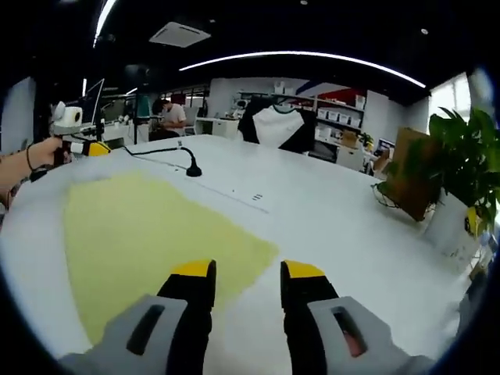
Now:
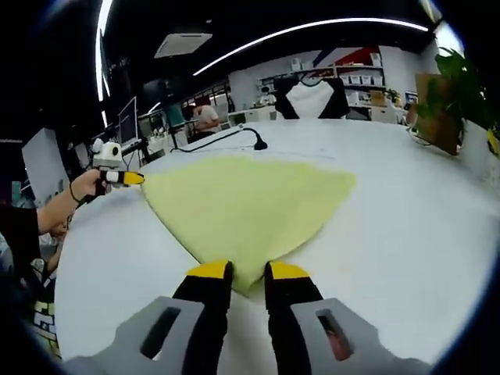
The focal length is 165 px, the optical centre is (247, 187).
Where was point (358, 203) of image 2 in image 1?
[262, 299]
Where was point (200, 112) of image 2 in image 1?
[169, 110]
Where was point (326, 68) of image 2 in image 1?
[307, 98]
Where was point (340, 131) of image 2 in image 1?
[292, 173]
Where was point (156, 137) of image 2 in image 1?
[120, 123]
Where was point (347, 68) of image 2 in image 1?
[328, 103]
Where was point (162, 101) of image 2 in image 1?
[139, 87]
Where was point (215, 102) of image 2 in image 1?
[190, 103]
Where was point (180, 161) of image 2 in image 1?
[115, 166]
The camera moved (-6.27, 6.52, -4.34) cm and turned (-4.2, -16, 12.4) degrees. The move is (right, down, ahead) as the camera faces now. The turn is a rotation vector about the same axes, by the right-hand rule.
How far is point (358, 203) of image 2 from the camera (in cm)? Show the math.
Match in image 1: (262, 299)
Lens distortion: too large to triangulate
Depth by eye ≈ 16.5 cm
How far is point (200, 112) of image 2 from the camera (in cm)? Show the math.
Match in image 1: (169, 110)
Lens distortion: too large to triangulate
Depth by eye ≈ 236.8 cm
